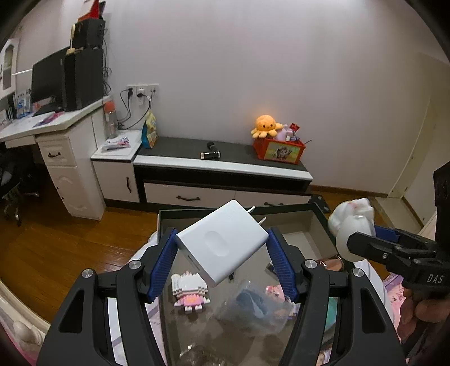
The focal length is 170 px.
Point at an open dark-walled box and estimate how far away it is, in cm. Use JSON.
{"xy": [318, 214], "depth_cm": 28.9}
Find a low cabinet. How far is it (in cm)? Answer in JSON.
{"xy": [222, 169], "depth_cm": 99.2}
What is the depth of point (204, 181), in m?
1.06
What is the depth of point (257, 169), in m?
1.05
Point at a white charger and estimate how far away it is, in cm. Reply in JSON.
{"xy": [222, 243], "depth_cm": 9.8}
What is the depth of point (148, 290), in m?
0.06
